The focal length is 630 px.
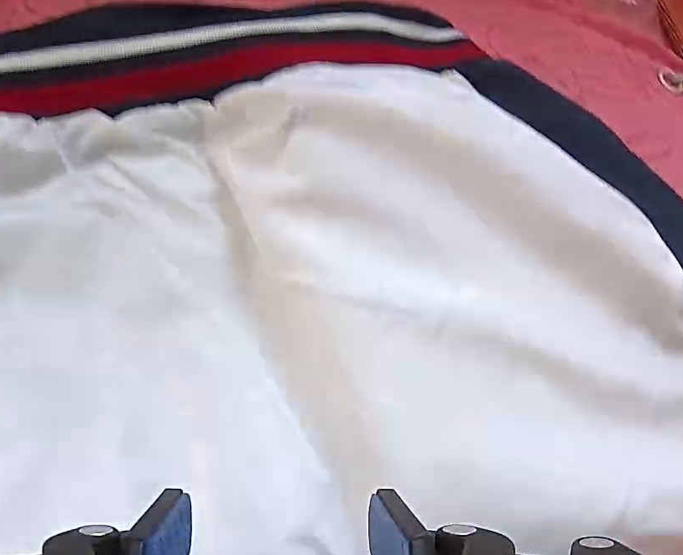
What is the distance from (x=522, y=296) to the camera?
8.11 inches

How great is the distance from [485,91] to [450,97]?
1.74 inches

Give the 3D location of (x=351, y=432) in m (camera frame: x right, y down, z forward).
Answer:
(0.004, 0.048, 0.193)

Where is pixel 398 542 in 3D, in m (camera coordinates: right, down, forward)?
(0.011, 0.047, 0.105)

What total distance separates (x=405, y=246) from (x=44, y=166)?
0.458ft

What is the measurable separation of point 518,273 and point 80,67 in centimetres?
18.5

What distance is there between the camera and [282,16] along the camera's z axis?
26.3cm

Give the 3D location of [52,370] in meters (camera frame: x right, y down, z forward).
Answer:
(-0.091, 0.028, 0.181)

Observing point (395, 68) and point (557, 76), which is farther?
point (557, 76)

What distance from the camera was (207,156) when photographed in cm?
24.4

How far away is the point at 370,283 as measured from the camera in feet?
0.685

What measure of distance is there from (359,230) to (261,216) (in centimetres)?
3.6

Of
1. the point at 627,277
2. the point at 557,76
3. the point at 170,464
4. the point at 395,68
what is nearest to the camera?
the point at 170,464

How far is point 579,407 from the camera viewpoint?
0.640ft

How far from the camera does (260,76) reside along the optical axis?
9.58 inches

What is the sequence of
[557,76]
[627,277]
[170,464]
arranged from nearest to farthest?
[170,464], [627,277], [557,76]

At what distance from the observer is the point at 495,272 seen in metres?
0.209

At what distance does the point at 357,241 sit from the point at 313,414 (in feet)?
0.199

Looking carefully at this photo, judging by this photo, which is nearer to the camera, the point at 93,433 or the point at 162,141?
the point at 93,433

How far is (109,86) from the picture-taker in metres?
0.231

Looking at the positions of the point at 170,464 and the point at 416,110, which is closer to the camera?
the point at 170,464

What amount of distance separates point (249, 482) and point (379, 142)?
0.408ft

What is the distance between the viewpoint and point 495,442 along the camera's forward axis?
18.9 cm
